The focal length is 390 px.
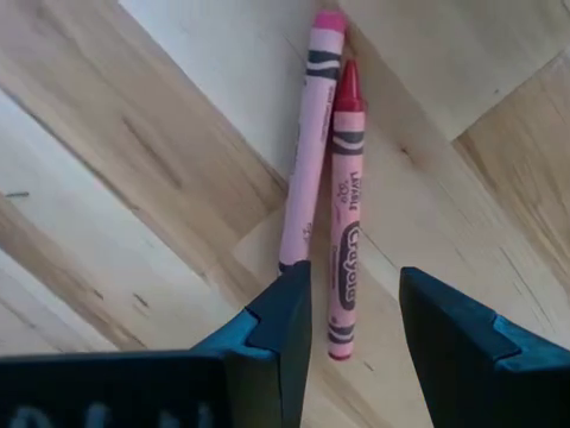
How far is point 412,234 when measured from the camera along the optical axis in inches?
4.60

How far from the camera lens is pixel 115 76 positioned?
0.381 ft

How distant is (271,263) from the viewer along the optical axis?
0.127 meters

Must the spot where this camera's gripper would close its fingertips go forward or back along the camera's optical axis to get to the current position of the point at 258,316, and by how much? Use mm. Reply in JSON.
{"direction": "back", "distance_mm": 34}

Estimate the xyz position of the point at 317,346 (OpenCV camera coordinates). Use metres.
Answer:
(0.012, 0.046, 0.134)

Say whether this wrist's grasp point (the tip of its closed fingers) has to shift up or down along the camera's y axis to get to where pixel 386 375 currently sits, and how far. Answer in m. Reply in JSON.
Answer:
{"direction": "down", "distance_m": 0.039}

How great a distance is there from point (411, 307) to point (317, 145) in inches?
1.95

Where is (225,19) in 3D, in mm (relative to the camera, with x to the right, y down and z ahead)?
(-16, -53, 107)

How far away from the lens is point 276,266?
12.7 cm

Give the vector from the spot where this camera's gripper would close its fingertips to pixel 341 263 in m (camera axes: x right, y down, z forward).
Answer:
(-0.006, -0.004, 0.008)

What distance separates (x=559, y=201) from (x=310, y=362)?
0.318 ft

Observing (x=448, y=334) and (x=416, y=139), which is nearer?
(x=448, y=334)

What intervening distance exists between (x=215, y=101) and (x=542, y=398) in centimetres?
10.3

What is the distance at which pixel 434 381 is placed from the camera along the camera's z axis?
0.079m

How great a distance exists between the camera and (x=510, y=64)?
0.098 meters

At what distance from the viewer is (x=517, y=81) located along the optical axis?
0.326 feet

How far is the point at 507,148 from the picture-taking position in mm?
105

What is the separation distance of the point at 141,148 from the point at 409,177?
0.266 ft

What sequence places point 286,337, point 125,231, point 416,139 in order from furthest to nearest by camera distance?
point 125,231
point 416,139
point 286,337

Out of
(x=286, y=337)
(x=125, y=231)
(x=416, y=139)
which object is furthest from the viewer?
(x=125, y=231)

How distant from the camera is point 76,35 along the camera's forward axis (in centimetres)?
11.4

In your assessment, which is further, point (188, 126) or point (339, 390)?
point (339, 390)

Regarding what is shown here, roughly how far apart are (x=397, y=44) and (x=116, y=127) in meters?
0.085

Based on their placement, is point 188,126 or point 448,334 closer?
point 448,334

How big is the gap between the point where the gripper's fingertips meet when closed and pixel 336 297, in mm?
16

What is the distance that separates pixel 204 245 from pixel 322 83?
6.3cm

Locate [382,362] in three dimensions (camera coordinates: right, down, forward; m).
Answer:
(0.035, 0.052, 0.132)
